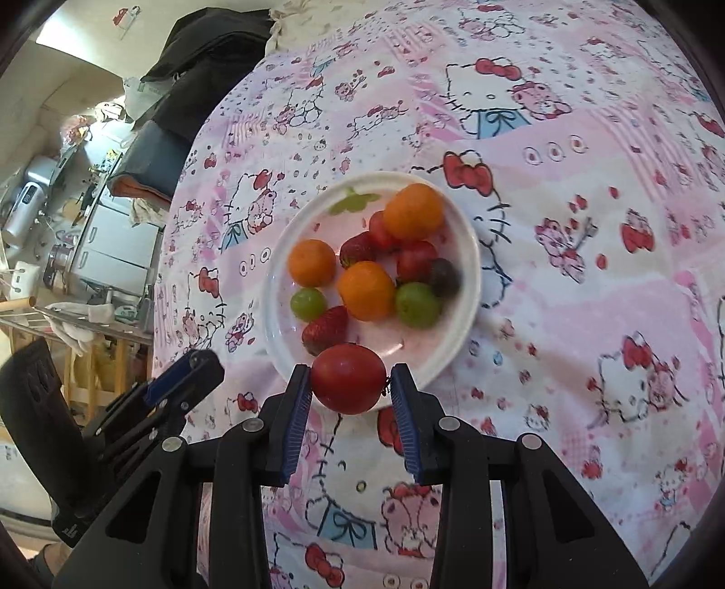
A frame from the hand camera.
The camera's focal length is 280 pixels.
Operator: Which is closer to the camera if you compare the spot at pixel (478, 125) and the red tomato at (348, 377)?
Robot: the red tomato at (348, 377)
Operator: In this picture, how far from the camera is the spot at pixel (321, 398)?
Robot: approximately 11.6 cm
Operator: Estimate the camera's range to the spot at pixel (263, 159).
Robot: approximately 35.7 cm
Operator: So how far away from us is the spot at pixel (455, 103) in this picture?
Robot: approximately 20.9 cm
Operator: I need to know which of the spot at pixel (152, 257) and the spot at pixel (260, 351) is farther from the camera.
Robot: the spot at pixel (152, 257)
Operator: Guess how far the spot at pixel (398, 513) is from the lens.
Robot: approximately 15.0 cm
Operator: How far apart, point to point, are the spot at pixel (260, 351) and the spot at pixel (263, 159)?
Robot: approximately 27.7 cm
